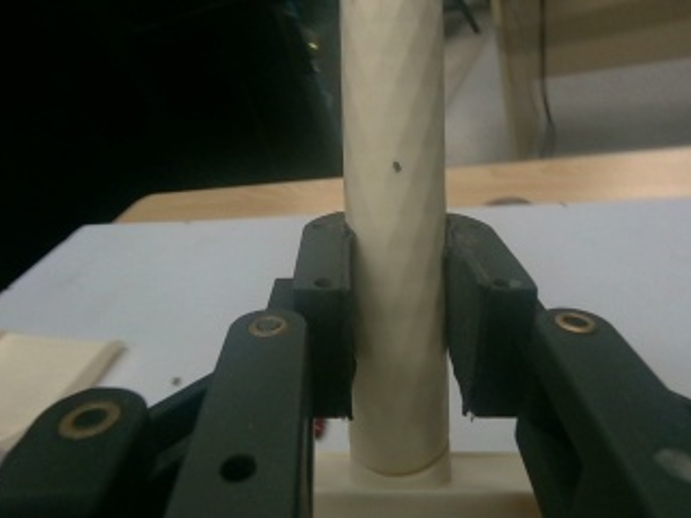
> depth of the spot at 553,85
1.341 m
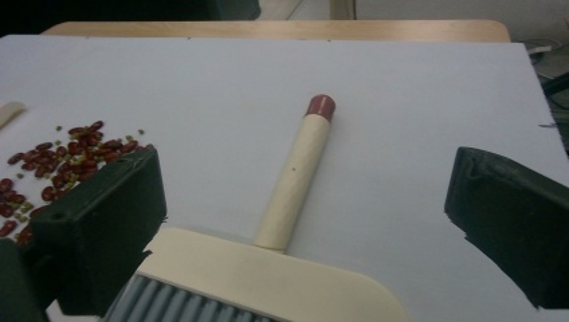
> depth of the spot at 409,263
0.164 m
